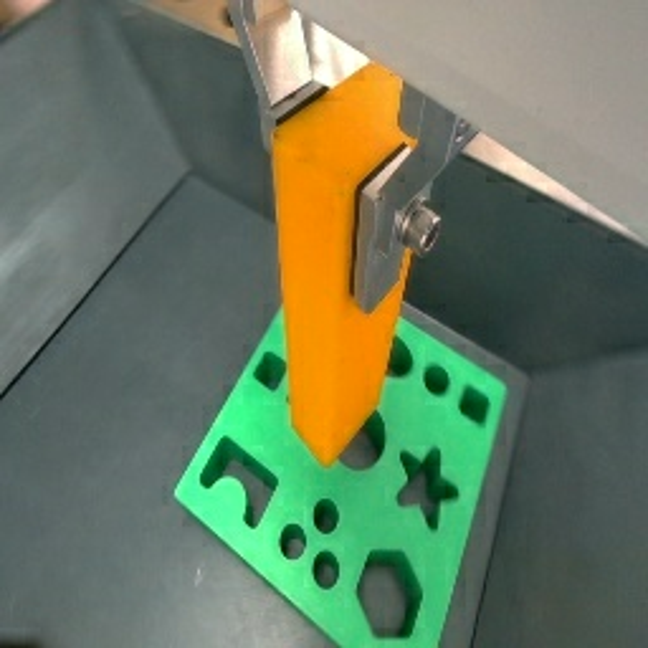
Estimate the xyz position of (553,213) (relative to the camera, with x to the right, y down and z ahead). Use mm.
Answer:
(211, -74, 350)

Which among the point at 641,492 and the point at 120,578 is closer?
the point at 641,492

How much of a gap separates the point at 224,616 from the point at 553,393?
0.364m

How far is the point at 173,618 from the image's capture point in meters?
0.345

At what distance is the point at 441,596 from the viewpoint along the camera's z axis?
312 mm

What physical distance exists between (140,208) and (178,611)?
0.367 m

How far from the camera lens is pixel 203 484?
1.164ft

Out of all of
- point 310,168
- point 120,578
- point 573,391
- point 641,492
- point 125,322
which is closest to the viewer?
point 310,168

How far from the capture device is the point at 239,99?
0.472 meters

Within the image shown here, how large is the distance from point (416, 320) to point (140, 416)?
32.3 cm

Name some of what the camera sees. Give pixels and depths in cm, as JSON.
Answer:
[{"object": "board", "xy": [241, 436], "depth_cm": 36.1}]

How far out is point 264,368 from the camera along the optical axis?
0.409m

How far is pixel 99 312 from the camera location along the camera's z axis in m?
0.470

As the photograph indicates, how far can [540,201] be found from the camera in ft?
1.157

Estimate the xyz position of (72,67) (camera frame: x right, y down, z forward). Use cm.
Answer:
(-29.7, -23.4, 47.5)

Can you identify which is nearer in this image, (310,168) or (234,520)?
(310,168)

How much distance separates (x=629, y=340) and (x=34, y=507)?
0.579 meters

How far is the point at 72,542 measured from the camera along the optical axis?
14.45 inches
